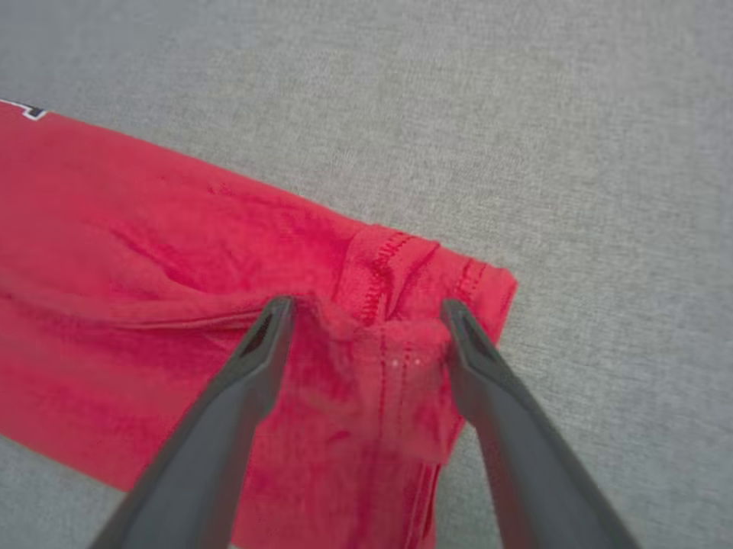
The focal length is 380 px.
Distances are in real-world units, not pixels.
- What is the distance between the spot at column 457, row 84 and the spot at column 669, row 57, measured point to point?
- 9.9 cm
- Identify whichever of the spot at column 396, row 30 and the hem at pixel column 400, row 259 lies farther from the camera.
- the spot at column 396, row 30
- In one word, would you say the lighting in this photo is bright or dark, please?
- Bright
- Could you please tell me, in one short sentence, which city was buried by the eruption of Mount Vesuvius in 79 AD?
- The Roman city of Pompeii was buried by that eruption.
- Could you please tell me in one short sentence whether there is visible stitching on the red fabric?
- Yes, there are lines of stitching on the red fabric.
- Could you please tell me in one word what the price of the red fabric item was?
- Unknown
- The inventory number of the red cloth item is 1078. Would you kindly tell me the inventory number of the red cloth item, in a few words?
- Inventory number 1078
